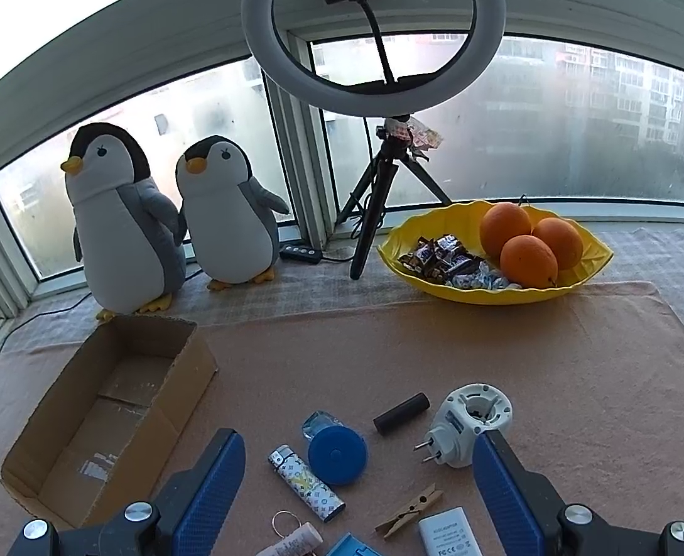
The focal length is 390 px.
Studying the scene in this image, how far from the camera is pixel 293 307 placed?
501 millimetres

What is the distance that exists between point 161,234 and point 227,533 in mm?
427

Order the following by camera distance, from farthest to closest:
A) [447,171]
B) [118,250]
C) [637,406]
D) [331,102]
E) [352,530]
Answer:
[447,171], [118,250], [331,102], [637,406], [352,530]

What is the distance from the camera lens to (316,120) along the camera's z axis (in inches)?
20.74

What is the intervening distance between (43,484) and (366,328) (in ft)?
1.434

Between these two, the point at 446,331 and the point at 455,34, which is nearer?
the point at 446,331

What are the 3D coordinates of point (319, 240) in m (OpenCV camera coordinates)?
(-0.035, -0.058, 0.599)

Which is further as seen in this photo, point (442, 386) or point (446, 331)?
point (446, 331)

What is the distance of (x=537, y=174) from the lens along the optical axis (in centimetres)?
58.7

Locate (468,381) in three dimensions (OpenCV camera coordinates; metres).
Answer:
(0.125, 0.099, 0.356)

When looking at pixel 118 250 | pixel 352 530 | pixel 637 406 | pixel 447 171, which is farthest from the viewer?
pixel 447 171

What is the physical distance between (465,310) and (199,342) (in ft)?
0.995

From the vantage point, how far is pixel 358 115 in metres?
0.421

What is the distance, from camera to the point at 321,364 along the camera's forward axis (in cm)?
40.7

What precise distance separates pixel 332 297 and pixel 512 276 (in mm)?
228

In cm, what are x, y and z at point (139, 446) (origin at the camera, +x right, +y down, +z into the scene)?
(-17.9, 14.0, 28.1)

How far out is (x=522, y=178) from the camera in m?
0.593

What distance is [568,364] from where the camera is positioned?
13.70 inches

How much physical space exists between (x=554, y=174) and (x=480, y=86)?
20.3cm

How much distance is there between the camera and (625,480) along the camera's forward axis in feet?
0.760

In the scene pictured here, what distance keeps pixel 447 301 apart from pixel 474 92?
328 millimetres

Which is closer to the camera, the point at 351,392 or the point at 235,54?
the point at 351,392

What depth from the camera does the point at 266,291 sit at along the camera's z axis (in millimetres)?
541
